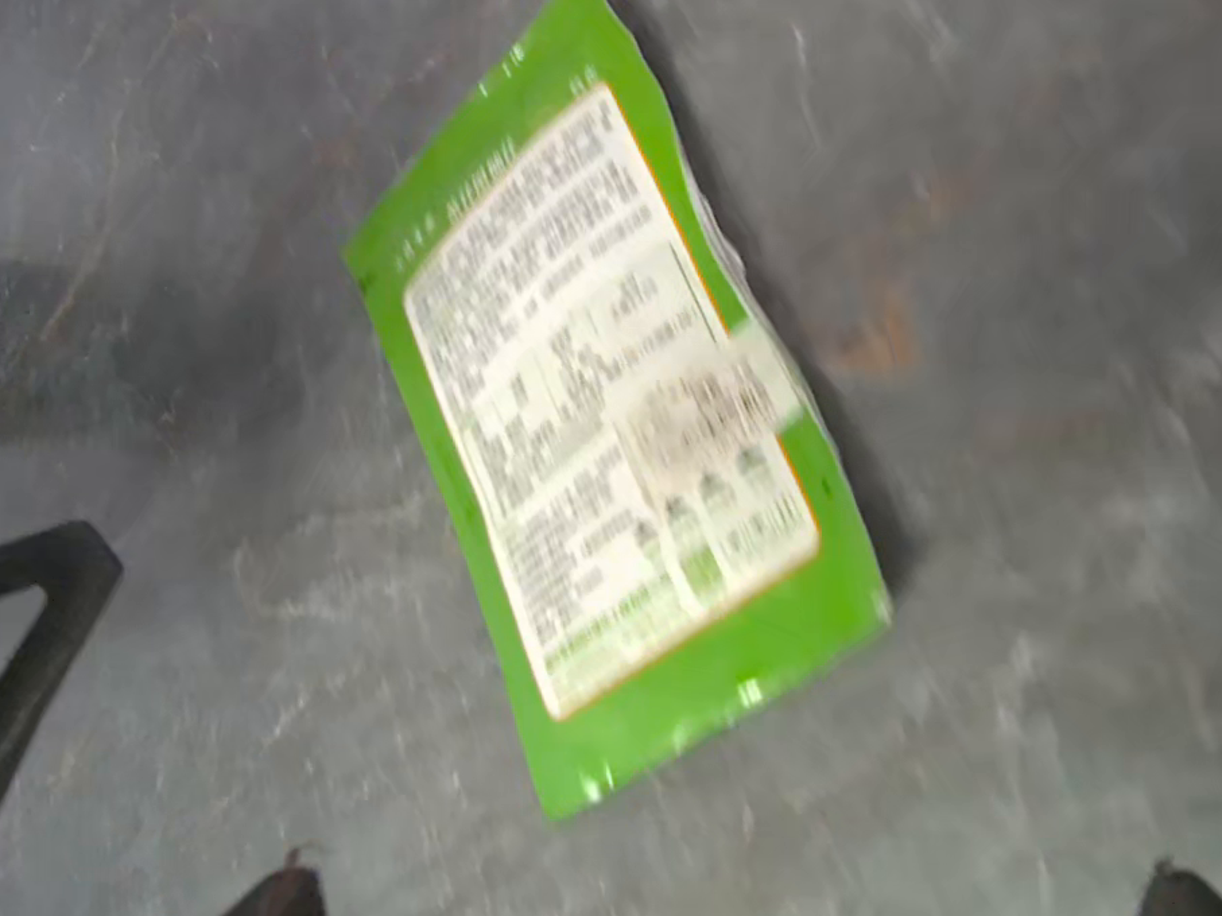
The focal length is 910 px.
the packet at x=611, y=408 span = 14.8 cm
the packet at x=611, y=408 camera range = 19.2 cm
